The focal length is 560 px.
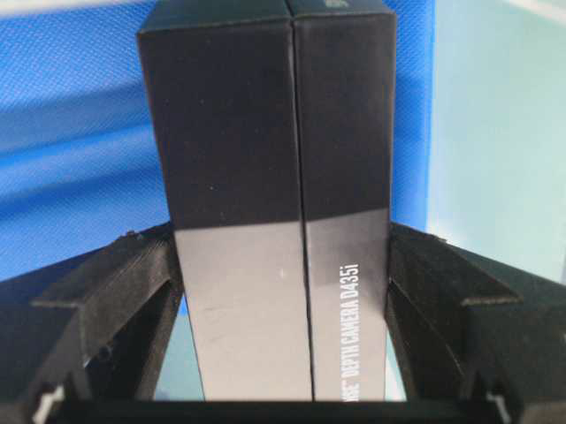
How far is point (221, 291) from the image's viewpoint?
0.468 feet

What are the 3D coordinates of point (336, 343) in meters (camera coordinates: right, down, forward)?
(0.014, 0.038, 0.154)

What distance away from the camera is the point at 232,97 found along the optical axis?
11.9cm

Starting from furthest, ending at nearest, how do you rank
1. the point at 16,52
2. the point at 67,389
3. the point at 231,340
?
the point at 16,52 > the point at 231,340 > the point at 67,389

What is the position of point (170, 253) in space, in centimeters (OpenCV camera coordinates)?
(-3.0, 1.4, 15.3)

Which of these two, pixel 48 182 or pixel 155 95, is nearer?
pixel 155 95

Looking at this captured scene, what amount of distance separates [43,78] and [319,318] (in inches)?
5.34

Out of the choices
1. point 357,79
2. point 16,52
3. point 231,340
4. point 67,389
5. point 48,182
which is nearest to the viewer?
point 67,389

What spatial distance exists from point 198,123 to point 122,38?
0.334 feet

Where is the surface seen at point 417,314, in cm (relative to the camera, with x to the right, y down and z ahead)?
(3.2, 2.7, 13.7)

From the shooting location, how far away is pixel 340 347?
0.155m

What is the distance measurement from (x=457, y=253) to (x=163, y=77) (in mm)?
73

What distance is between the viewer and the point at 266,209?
13.3 centimetres

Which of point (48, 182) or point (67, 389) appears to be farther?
point (48, 182)

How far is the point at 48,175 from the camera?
0.740 ft

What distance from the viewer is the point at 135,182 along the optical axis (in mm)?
231

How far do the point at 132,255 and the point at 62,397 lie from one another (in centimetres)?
3.8

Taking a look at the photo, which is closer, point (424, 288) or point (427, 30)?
point (424, 288)

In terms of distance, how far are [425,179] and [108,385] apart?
6.04 inches

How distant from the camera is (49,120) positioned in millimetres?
215

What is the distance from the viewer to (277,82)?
11.8 centimetres

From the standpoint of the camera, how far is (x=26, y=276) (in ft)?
0.366

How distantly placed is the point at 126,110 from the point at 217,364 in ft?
0.362
